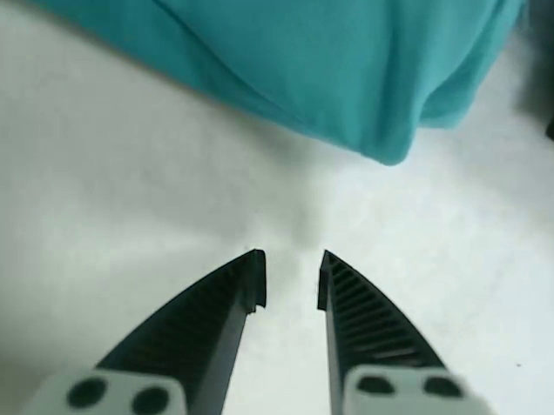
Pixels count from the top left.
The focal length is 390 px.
Query: What distance separates the spot at <526, 354> from the camera? (Unit: centimeters)
Result: 15.1
Query: What's the depth to the spot at <88, 54>? (Unit: centimeters)
Result: 11.3
Query: i need the depth for the spot at <374, 175>
(Unit: centimeters)
Result: 12.7
Query: How far is the spot at <39, 244> from me, looking through this camera? (Unit: centimeters)
Result: 13.2
Query: Depth estimate for the spot at <314, 240>, please. (Unit: centimeters)
Result: 13.4
Query: What depth would a depth sensor at the camera report for the spot at <106, 181>? (Unit: centimeters)
Result: 12.5
